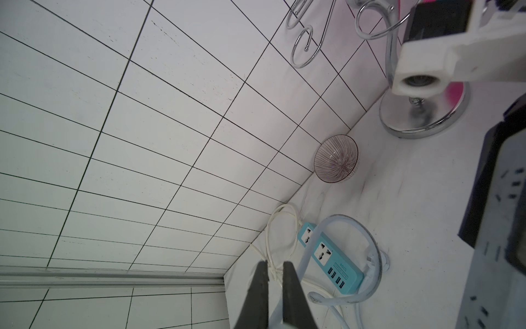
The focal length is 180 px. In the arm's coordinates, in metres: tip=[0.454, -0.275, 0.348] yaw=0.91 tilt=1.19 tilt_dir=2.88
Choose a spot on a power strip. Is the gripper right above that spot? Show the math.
Power strip: pixel (344, 273)
Spot straight below the gripper: (415, 282)
Gap right in the picture ≈ -0.103 m
Gap up in the picture ≈ 0.015 m
Picture right, in the arm's axes = (cos(yaw), sin(yaw)) = (cos(0.91), sin(0.91)) = (0.614, 0.790)
Picture up, in the arm's axes = (-sin(yaw), cos(yaw)) = (-0.790, 0.614)
Move = gap right * picture right + gap up * picture up = -0.103 * (0.614, 0.790) + 0.015 * (-0.790, 0.614) = (-0.075, -0.072) m
Target = tip + move = (0.454, -0.275) + (-0.075, -0.072) = (0.379, -0.347) m
Distance to move = sqrt((-0.075)^2 + (-0.072)^2) = 0.104 m
Lined up (within 0.02 m)? 0.104 >= 0.02, so no
